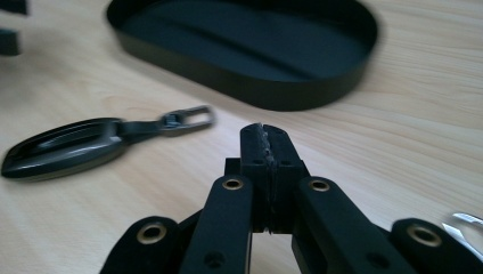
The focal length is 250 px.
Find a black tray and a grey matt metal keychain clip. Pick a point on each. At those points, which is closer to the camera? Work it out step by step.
Black tray: pixel (279, 53), depth ≈ 24.3 cm
Grey matt metal keychain clip: pixel (75, 146), depth ≈ 17.3 cm
Comparison: 17.3 < 24.3
Closer: grey matt metal keychain clip
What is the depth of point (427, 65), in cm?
21.5
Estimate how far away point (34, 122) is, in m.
0.21
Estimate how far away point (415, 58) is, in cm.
22.3
